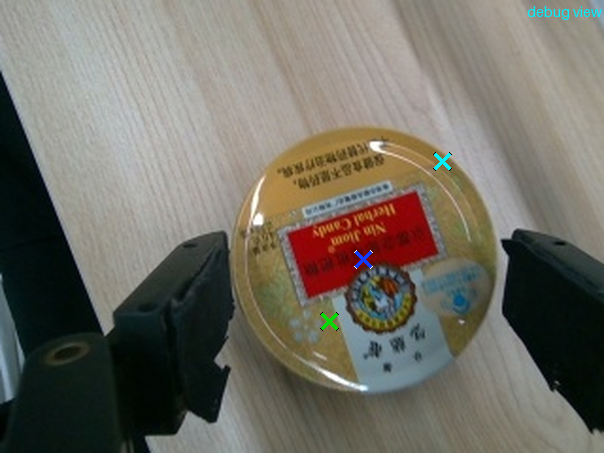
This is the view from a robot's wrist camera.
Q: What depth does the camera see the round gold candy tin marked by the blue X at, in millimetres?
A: 104
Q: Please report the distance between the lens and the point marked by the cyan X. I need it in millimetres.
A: 107
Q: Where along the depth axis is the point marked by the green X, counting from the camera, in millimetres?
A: 103
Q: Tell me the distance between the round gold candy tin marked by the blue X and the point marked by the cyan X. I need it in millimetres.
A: 34
